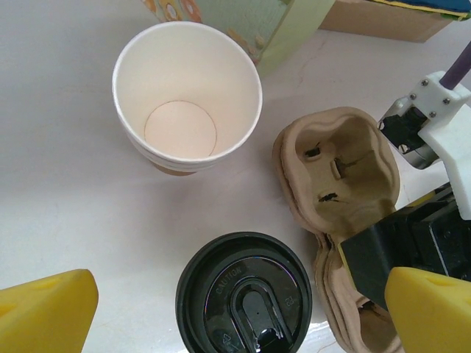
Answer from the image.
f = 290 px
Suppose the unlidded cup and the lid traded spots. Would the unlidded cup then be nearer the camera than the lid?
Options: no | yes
yes
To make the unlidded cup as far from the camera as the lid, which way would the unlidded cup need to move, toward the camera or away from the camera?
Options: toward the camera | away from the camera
toward the camera
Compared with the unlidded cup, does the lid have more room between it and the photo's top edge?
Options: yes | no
yes
